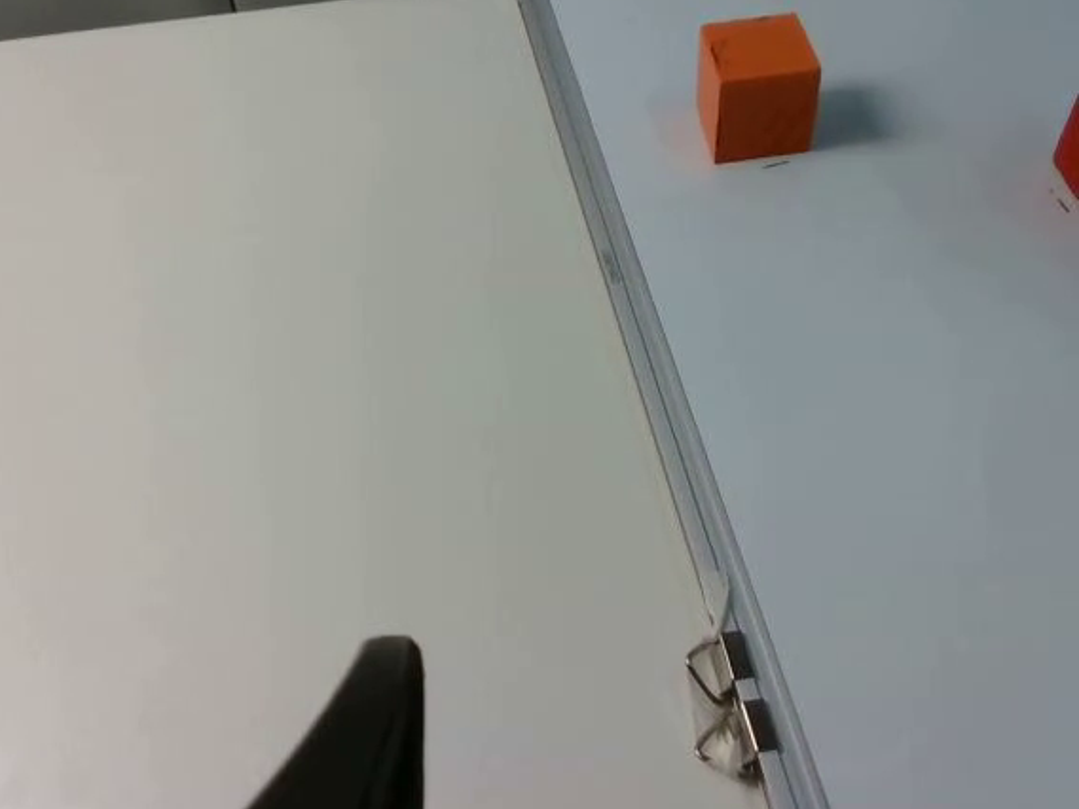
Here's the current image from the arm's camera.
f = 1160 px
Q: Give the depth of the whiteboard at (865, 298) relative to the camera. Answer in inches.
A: 21.0 inches
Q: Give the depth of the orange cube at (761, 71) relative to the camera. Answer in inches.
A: 22.2 inches
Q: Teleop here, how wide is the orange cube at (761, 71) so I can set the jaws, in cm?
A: 6.0 centimetres
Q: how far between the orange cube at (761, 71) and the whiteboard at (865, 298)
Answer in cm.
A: 12.3 centimetres
